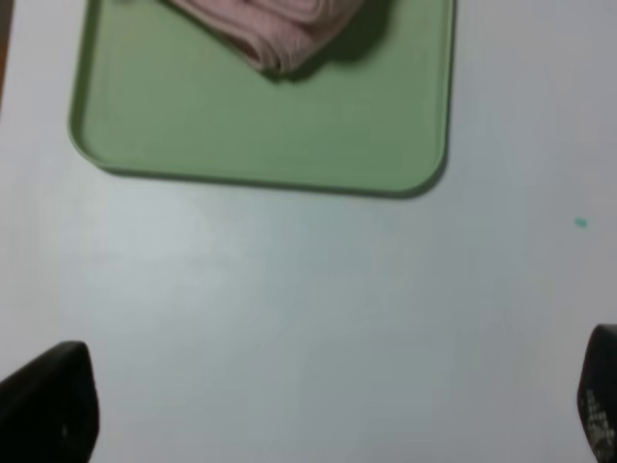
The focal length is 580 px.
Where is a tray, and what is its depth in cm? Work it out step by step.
Position in the image: (259, 125)
Opposite edges: (75, 77), (448, 100)
Span in the image = √((448 − 75)² + (100 − 77)²) = 374 px
True span ≈ 25.8 cm
Depth = focal length × true span / span in the image = 580 × 25.8 / 374 = 40.0 cm
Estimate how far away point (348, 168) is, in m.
0.397
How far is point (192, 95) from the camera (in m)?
0.408
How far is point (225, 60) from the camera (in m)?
0.411
